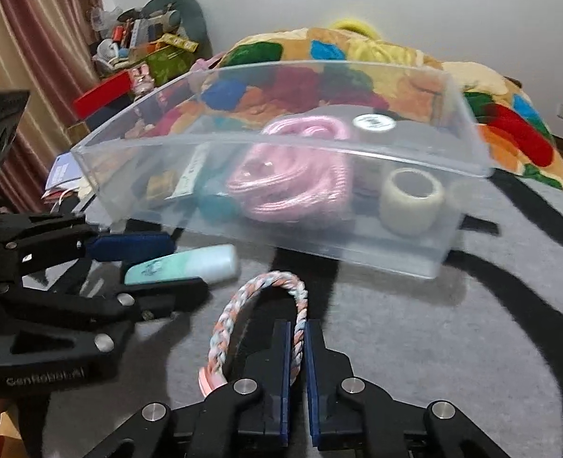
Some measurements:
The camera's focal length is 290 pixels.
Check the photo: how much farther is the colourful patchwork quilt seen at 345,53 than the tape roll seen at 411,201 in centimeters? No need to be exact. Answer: about 54 cm
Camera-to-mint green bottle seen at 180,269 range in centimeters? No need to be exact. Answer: about 15 cm
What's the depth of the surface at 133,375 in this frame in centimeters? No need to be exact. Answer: about 12 cm
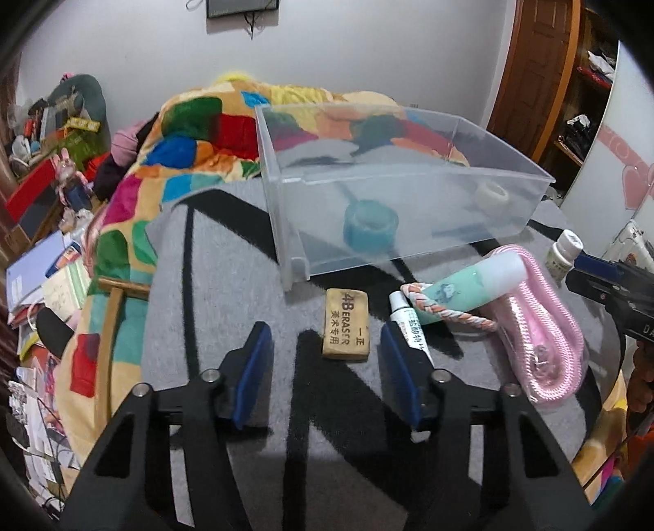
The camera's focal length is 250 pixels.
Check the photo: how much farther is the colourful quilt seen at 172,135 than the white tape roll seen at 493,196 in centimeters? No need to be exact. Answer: about 31 cm
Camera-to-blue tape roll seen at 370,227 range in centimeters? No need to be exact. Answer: about 14 cm
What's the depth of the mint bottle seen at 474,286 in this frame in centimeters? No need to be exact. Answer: about 12 cm
